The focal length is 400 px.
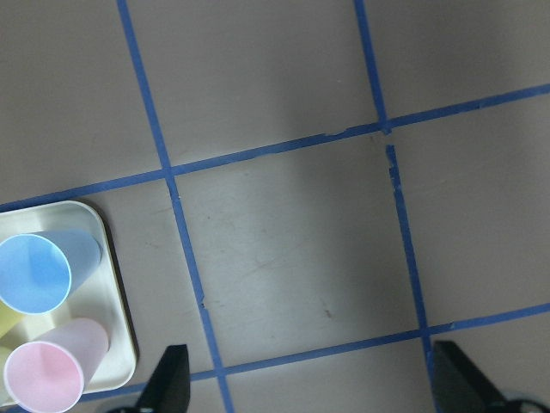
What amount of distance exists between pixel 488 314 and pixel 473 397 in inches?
13.12

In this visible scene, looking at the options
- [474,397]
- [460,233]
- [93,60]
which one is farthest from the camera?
[460,233]

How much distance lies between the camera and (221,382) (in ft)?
1.35

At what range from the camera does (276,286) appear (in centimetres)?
39.0

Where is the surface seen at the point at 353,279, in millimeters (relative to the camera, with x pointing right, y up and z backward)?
(74, -72, -392)

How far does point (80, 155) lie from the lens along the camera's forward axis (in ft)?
1.21

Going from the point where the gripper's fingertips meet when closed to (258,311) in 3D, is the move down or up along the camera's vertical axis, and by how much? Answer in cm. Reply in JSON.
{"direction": "down", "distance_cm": 4.7}

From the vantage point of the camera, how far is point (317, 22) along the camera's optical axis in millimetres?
354

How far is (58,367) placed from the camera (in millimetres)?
373

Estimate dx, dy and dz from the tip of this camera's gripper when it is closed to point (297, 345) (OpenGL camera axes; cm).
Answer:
(0.7, -8.3, -24.3)

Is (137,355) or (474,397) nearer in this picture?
(474,397)

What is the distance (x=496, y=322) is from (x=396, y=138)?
0.22 metres

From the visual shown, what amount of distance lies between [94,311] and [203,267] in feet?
0.39

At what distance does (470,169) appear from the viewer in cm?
37.6

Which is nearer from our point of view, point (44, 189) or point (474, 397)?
point (474, 397)

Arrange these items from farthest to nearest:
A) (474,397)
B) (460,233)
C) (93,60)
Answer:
1. (460,233)
2. (93,60)
3. (474,397)

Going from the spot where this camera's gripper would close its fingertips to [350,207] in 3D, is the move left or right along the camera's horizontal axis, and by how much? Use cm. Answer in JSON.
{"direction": "right", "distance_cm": 5.7}

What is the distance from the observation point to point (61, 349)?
1.165 feet

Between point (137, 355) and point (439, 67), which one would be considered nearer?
point (439, 67)

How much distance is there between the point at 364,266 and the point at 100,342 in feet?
0.88

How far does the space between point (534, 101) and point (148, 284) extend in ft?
1.34

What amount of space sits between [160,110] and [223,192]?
94 mm

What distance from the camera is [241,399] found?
0.41m

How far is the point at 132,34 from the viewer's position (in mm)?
354

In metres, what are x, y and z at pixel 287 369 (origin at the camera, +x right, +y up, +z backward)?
(0.009, -0.168, -0.409)

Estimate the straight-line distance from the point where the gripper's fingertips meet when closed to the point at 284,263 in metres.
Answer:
0.23

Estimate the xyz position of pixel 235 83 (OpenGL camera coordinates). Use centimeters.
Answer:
(-3.9, 11.1, -35.9)
